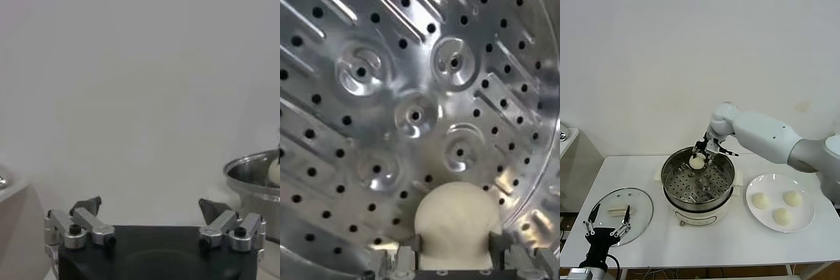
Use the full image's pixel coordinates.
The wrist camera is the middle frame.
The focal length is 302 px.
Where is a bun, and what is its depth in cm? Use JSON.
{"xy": [457, 223], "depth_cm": 23.4}
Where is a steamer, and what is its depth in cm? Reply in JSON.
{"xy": [312, 137], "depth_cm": 21.2}
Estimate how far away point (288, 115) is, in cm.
20.2
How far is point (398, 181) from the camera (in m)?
0.24
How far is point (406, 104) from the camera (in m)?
0.23
